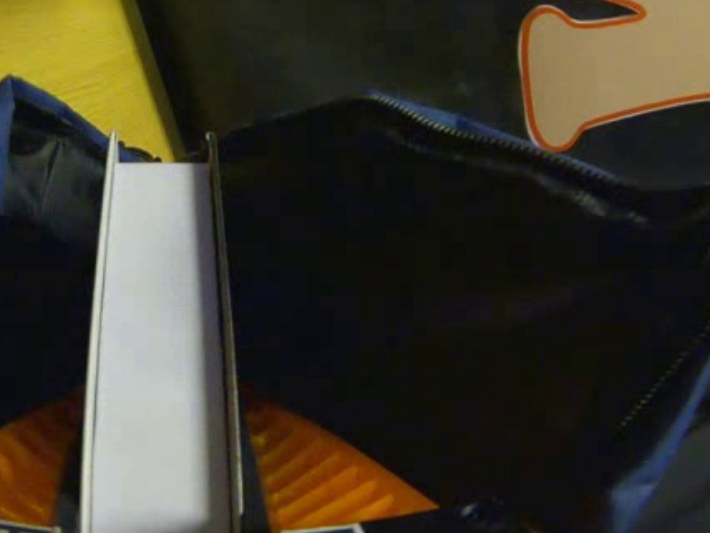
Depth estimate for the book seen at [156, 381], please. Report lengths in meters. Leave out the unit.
0.115

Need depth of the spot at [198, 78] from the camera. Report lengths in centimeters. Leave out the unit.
41.4

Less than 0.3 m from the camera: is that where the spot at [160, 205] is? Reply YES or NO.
YES.

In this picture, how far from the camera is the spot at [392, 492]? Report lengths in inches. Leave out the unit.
4.0

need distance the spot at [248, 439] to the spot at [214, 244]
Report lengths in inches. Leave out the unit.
2.4

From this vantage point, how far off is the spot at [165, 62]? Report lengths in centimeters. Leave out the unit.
40.5

